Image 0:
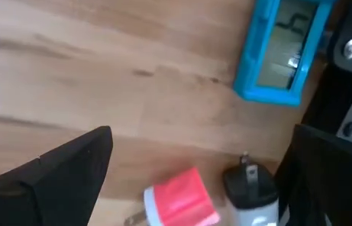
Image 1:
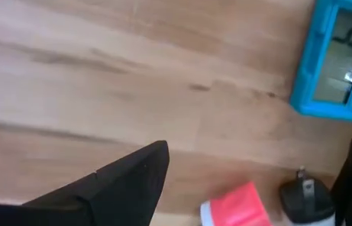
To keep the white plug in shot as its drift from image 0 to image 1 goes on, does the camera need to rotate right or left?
right
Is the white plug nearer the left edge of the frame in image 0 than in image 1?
yes
